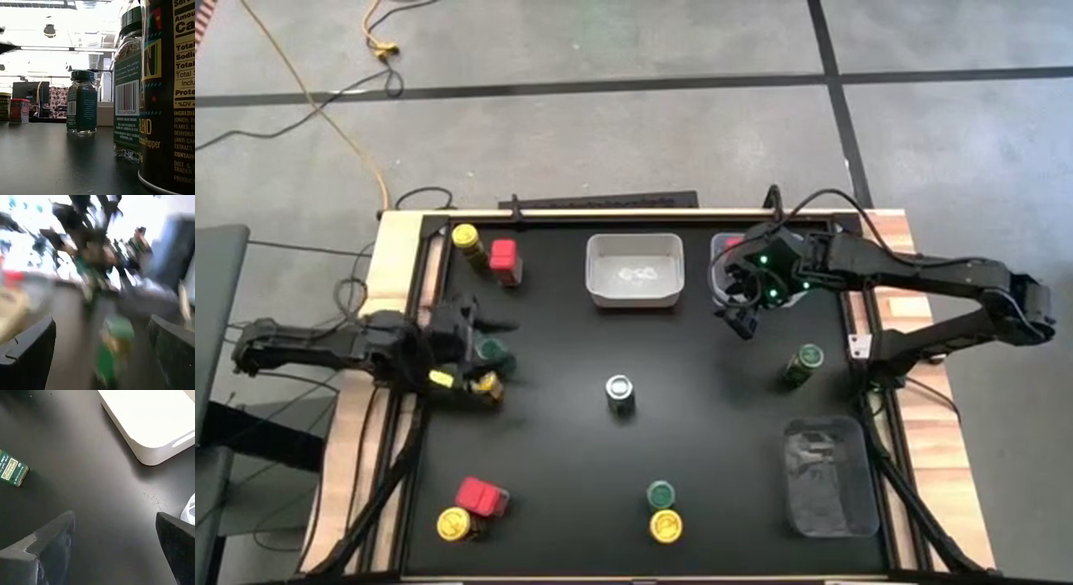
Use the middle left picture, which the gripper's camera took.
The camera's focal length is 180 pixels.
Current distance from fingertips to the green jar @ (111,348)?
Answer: 0.210 metres
